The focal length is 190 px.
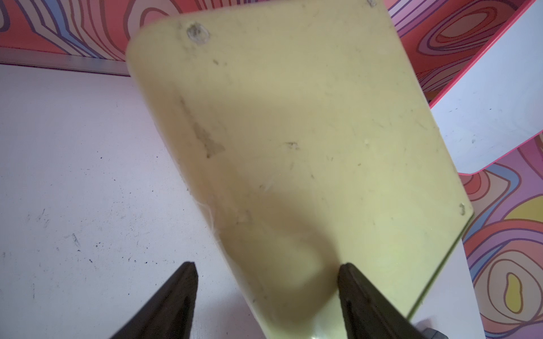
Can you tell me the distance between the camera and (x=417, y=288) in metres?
0.12

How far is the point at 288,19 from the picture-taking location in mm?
109

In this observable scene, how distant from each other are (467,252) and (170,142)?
0.82 metres

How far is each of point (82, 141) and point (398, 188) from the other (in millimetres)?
358

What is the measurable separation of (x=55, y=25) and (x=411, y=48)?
564 mm

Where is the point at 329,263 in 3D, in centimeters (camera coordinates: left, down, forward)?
(-2.8, 4.5, 9.3)

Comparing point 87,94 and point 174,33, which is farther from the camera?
point 87,94

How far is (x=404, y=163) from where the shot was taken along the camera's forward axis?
0.13 m

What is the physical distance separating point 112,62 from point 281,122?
0.34 meters

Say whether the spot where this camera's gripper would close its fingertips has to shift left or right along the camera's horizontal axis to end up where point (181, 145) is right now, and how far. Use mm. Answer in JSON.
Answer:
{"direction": "left", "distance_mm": 39}

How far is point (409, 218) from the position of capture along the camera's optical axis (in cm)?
12.5

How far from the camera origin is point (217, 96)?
0.09 metres

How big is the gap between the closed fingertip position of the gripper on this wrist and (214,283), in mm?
227

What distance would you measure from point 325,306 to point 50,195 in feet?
1.07

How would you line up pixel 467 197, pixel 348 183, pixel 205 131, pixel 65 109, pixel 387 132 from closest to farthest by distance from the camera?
pixel 205 131
pixel 348 183
pixel 387 132
pixel 467 197
pixel 65 109

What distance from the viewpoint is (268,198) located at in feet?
0.28

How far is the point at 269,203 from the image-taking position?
0.09 m

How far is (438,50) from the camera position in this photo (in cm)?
38.9

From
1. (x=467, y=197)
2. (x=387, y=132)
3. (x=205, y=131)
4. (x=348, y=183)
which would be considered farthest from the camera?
(x=467, y=197)

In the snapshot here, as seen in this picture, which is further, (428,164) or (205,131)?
(428,164)

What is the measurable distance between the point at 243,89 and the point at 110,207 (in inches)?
10.45

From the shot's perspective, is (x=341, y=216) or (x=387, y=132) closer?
(x=341, y=216)

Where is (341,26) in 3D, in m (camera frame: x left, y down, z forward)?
(-0.045, -0.087, 0.126)

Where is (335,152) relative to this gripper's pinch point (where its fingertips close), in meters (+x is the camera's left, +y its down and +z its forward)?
(-0.035, -0.058, 0.012)

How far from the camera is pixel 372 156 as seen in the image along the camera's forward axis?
0.12 m

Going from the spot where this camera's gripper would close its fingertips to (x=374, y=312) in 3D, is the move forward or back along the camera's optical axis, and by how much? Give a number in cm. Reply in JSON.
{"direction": "back", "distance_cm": 2.9}

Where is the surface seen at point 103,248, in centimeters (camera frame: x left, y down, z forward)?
(21.3, 9.7, 23.8)
